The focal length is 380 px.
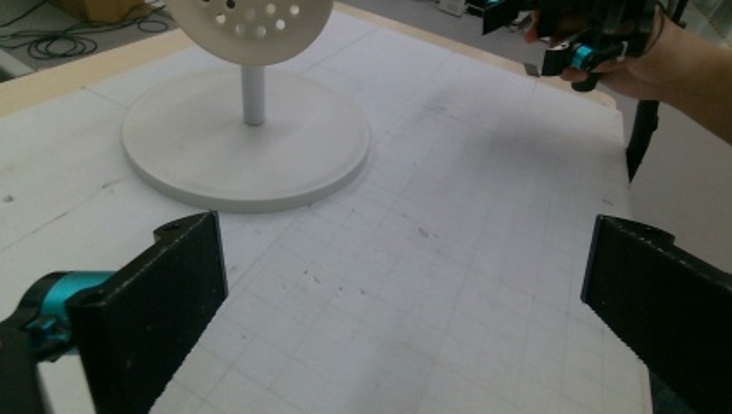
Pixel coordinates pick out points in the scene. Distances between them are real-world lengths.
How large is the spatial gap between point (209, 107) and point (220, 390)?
24.9cm

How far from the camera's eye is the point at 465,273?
0.868 feet

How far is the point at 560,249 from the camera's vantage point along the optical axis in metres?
0.30

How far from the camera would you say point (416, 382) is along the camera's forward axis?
201 mm

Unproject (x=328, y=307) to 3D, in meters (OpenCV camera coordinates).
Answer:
(-0.021, 0.062, 0.226)

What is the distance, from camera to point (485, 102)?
0.47m

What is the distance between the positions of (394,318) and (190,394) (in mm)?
115

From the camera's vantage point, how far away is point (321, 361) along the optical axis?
0.657ft

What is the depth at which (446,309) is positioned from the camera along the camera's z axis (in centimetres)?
23.9

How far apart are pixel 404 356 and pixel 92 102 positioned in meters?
0.35

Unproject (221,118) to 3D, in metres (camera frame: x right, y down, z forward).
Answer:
(-0.126, -0.078, 0.330)

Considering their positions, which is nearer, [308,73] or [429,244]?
[429,244]

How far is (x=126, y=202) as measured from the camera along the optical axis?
0.845 feet

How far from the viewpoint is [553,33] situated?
362 millimetres

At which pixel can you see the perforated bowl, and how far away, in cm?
(251, 18), 24.0 cm

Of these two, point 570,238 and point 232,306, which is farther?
point 570,238

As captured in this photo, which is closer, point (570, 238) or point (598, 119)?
point (570, 238)

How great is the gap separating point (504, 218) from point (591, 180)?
138mm
